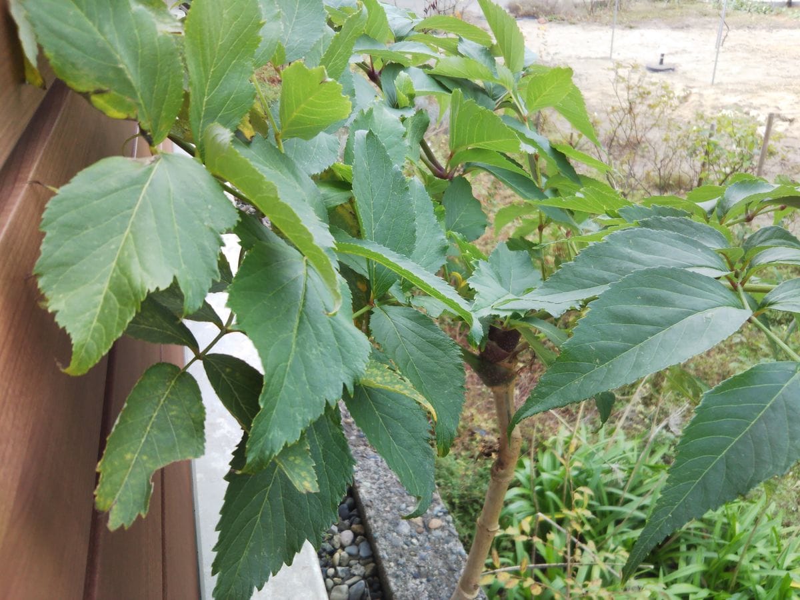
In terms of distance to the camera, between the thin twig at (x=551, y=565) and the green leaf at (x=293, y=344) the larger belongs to the thin twig.
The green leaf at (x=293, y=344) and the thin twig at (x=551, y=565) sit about 86.3 cm from each other.
